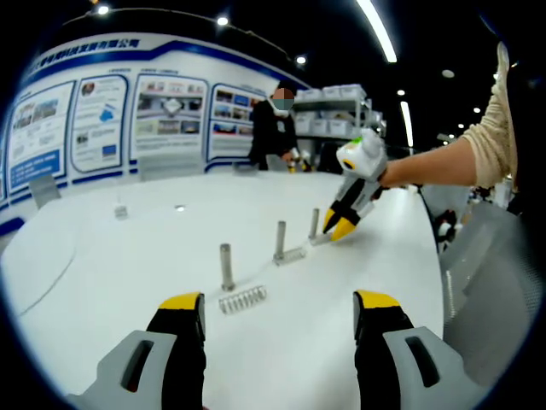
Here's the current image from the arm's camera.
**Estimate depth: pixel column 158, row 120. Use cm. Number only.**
152.9

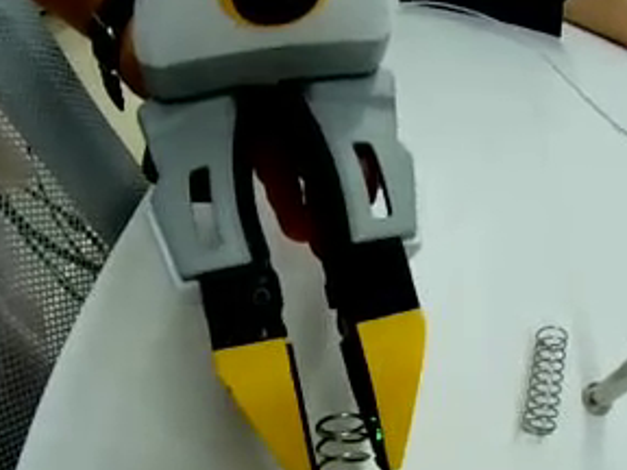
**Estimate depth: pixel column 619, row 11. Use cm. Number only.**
52.3

